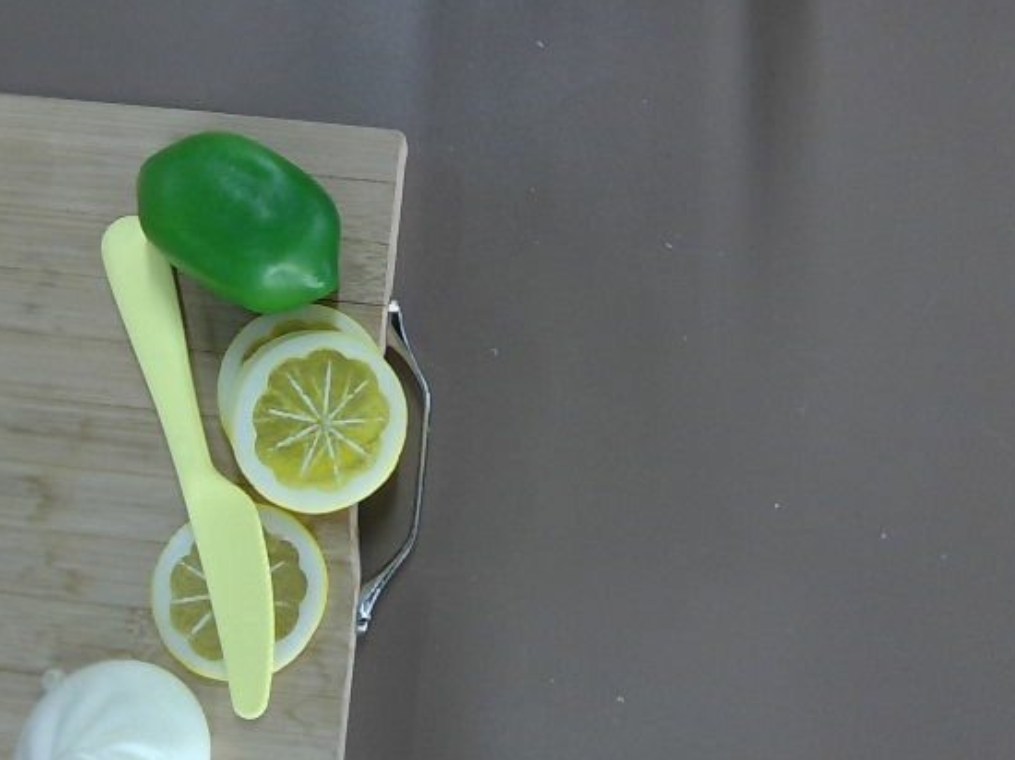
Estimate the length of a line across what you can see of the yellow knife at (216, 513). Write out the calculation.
Real size ≈ 16.8 cm
Edge pixels: (130, 217), (269, 692)
Apparent size = √((269 − 130)² + (692 − 217)²) = 495 px
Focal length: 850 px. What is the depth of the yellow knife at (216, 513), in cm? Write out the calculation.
Depth = focal length × real size / apparent size = 850 × 16.8 / 495 = 28.8 cm
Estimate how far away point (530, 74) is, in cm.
32.8
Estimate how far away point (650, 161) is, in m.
0.324
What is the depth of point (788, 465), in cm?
31.0
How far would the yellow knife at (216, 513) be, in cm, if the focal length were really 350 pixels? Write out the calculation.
Depth = focal length × real size / apparent size = 350 × 16.8 / 495 = 11.9 cm
